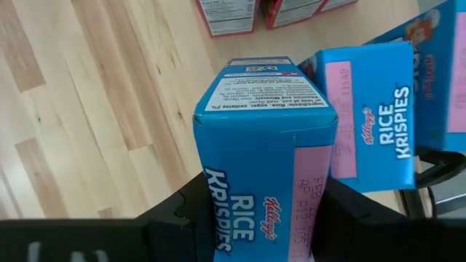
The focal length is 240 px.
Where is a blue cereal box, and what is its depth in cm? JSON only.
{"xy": [266, 119], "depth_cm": 6.2}
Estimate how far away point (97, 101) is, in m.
0.382
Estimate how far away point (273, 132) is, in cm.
6.3
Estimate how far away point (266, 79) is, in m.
0.094
